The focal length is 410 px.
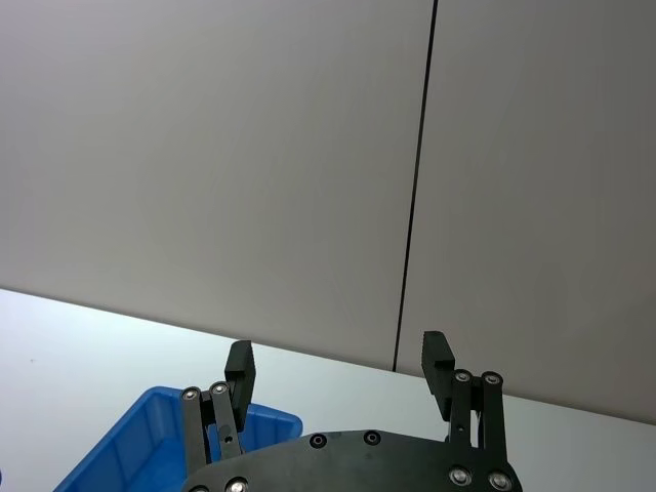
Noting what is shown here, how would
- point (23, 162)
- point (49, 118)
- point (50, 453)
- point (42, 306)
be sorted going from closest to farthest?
point (50, 453) < point (49, 118) < point (23, 162) < point (42, 306)

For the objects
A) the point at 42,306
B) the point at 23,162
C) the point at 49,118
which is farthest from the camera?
the point at 42,306

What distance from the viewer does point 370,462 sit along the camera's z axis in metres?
0.108

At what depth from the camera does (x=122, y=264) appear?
66.4cm

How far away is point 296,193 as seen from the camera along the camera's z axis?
0.524 metres

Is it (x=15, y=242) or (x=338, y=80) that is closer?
(x=338, y=80)

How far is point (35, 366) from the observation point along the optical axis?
0.560 metres

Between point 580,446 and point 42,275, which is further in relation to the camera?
point 42,275

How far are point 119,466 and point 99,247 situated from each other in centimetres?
38.9

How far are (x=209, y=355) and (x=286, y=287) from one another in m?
0.158

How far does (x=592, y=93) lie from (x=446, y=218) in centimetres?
18.6

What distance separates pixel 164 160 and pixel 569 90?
19.64 inches

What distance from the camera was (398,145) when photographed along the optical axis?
1.516 ft

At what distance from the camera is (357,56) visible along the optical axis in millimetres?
442

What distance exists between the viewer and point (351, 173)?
49.2cm

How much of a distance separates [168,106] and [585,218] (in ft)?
1.713

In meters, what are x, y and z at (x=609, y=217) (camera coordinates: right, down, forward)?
(0.296, -0.030, 0.419)

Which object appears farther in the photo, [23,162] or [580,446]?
[23,162]

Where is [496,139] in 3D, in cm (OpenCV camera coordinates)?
(18.1, -11.3, 42.8)

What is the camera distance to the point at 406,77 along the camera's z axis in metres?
0.434

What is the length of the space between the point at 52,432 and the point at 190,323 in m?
0.235

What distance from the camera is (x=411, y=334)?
21.57 inches

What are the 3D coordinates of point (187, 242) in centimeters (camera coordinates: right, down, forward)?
(-21.1, -0.6, 60.8)
